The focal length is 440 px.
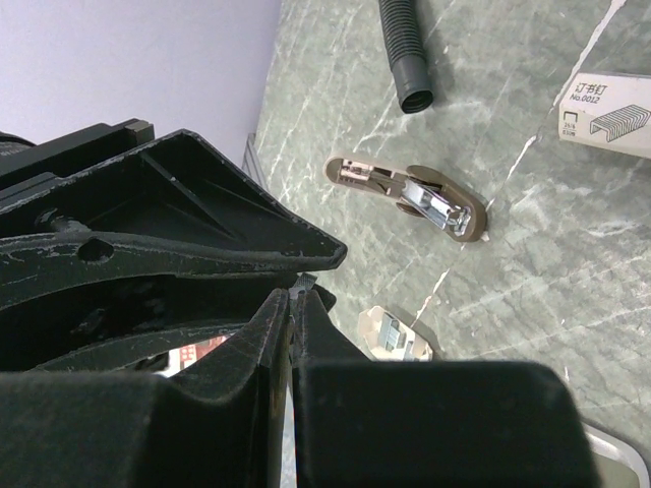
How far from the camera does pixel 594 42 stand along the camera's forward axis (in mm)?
200

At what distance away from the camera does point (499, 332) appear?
0.827 ft

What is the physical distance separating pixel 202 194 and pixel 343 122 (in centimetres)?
29.6

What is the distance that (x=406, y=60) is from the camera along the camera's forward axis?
0.976 ft

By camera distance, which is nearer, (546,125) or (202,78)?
(546,125)

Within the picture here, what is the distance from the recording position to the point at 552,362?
0.220 meters

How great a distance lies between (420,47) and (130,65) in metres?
0.496

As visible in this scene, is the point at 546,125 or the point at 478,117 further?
the point at 478,117

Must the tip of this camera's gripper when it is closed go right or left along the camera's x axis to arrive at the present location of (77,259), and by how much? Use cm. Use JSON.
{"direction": "left", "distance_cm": 6.1}

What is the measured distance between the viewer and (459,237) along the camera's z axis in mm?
271

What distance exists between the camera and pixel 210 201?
0.535 feet

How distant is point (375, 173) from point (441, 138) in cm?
5.0

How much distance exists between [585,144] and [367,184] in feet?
0.438

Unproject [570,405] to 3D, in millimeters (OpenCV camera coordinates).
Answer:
(18, 12, 32)

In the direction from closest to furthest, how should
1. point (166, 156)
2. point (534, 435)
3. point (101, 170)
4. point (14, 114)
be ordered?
point (534, 435) → point (101, 170) → point (166, 156) → point (14, 114)

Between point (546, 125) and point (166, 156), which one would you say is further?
point (546, 125)

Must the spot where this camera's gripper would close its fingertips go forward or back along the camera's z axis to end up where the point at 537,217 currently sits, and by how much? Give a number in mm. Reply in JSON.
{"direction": "forward", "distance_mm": 79}

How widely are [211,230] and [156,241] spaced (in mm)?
23

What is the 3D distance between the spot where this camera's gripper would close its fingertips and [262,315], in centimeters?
3.9

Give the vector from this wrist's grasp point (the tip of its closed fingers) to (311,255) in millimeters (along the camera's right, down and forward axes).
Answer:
(5, -14, 2)

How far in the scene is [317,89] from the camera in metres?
0.500

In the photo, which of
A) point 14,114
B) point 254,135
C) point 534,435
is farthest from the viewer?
point 254,135

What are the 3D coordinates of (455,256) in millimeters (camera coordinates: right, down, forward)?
(83, 8, 287)

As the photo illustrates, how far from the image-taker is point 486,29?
26.0 cm

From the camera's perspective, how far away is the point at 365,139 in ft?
1.295

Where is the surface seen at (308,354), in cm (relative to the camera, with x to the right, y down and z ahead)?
(-0.3, 2.2, 8.7)

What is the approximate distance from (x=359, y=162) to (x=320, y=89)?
22.8cm
